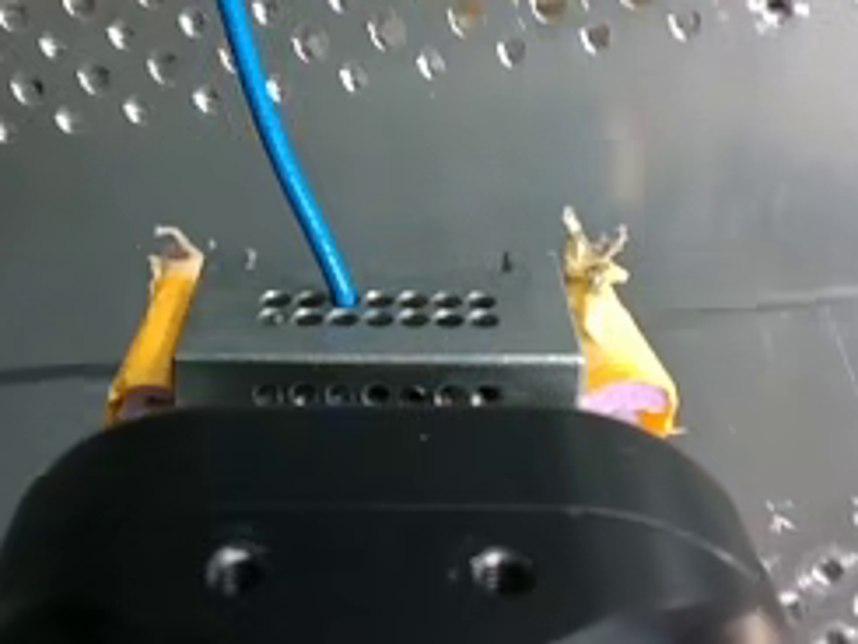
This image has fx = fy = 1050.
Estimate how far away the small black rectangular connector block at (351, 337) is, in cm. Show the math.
Real size ≈ 4.1 cm
Edges: (183, 337), (572, 337)
Size in the image = 572 - 183 = 389 px
Distance from the camera = focal length · real size / size in the image = 1050 · 4.1 / 389 = 11.1 cm
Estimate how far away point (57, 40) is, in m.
0.306
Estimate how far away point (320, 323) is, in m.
0.112
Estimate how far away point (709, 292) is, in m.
0.276
